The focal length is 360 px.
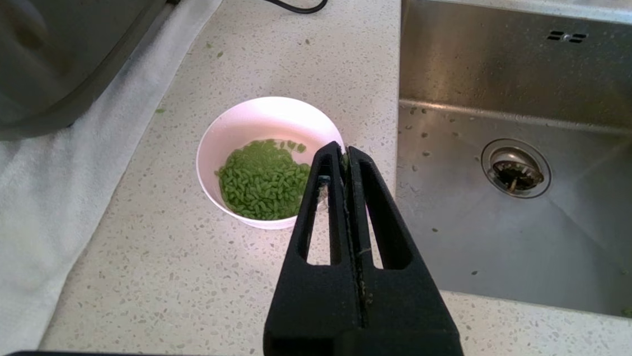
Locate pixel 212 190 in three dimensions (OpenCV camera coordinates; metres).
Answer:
(-0.083, 0.010, 0.288)

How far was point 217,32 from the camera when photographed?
15.73 inches

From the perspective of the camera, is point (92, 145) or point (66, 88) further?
point (92, 145)

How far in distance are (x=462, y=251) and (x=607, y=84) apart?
13.25 inches

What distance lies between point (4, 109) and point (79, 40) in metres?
0.07

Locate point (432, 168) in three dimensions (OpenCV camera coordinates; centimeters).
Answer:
(17.8, -1.5, 55.3)

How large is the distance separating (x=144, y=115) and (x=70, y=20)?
0.11 meters

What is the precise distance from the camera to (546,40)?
49.5cm

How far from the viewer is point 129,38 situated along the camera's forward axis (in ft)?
1.04

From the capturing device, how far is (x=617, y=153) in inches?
22.56

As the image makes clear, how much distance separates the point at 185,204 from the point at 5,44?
0.529 feet

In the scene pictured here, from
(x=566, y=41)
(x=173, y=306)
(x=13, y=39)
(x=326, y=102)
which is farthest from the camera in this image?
(x=566, y=41)

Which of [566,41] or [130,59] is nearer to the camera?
[130,59]

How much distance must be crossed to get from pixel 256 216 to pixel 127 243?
108mm

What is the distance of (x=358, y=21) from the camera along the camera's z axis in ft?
1.35

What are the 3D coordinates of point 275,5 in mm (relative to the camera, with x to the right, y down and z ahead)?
(-49, -204, 422)

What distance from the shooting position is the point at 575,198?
534 mm

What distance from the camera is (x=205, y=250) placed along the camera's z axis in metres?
0.29

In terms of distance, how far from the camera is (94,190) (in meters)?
0.31

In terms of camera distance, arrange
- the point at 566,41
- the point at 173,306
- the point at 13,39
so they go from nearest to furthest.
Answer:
the point at 13,39, the point at 173,306, the point at 566,41

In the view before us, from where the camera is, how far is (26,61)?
229mm

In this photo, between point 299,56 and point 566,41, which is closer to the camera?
point 299,56

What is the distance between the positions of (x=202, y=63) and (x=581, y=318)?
0.41 meters
